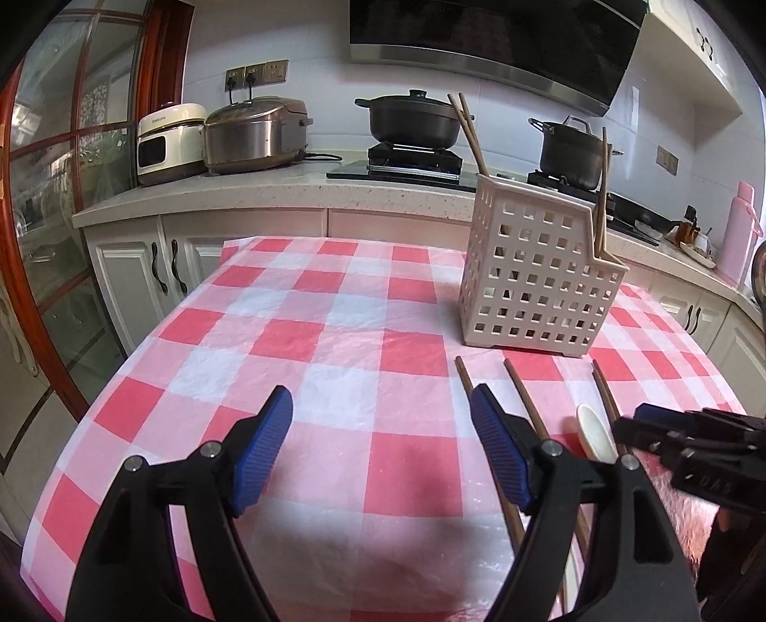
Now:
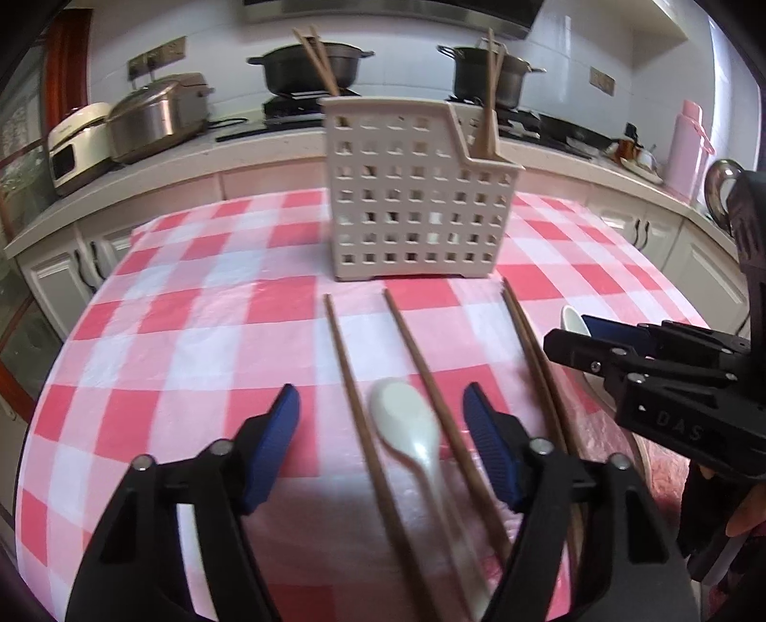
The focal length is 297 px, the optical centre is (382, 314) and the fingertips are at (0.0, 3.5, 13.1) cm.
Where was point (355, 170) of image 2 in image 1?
[509, 252]
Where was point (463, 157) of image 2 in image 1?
[590, 256]
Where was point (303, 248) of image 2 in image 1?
[423, 306]
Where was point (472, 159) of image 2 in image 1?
[595, 258]
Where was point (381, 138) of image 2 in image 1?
[535, 228]
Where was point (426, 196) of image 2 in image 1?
[555, 284]
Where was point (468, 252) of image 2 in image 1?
[574, 335]
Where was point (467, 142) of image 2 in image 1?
[593, 242]
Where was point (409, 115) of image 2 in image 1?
[559, 212]
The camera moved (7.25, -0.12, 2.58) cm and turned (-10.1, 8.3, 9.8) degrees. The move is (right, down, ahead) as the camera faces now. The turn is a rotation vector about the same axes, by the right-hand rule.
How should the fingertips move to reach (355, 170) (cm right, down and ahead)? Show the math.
Match in image 1: (509, 252)
Lens distortion: too large to triangulate
Depth by eye ~ 18.2 cm
Right of the camera ~ -1.8 cm
Down from the camera ~ -9.7 cm
Offset = (right, down, depth) - fingertips = (-1.8, -9.7, 18.2) - (0.0, 3.5, 13.1) = (-1.8, -13.2, 5.1) cm
Between the fingers? no
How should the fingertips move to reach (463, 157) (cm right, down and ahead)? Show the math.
Match in image 1: (590, 256)
Lens distortion: too large to triangulate
Depth by eye ~ 17.7 cm
Right of the camera ~ 5.6 cm
Down from the camera ~ -10.8 cm
Offset = (right, down, depth) - fingertips = (5.6, -10.8, 17.7) - (0.0, 3.5, 13.1) = (5.6, -14.3, 4.6) cm
Between the fingers? no
